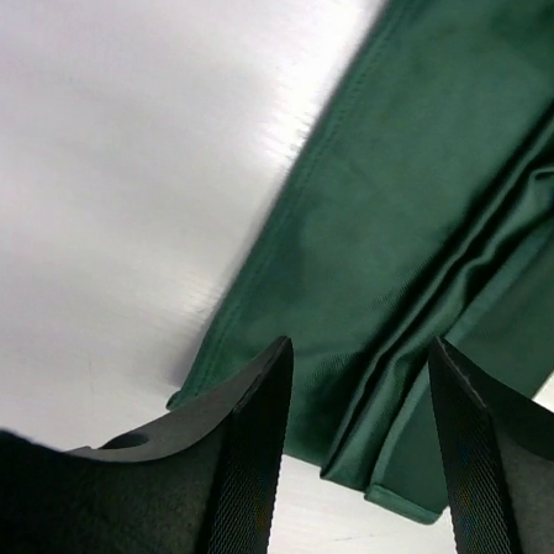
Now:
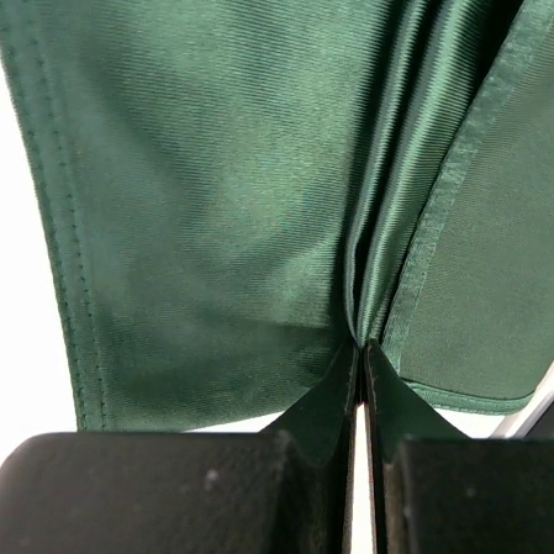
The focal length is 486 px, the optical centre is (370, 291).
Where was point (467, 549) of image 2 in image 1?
on the gripper
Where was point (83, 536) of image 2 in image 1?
on the gripper
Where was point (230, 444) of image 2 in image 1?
on the gripper
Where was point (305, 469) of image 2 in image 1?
on the gripper
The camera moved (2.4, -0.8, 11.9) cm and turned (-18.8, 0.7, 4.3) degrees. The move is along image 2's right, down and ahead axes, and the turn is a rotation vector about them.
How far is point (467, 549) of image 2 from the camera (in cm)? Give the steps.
Same point in image 1: it moves with the camera, so can't triangulate
Estimated depth ~ 2.9 cm
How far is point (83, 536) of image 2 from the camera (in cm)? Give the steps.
Same point in image 1: it moves with the camera, so can't triangulate
Estimated depth ~ 3.0 cm
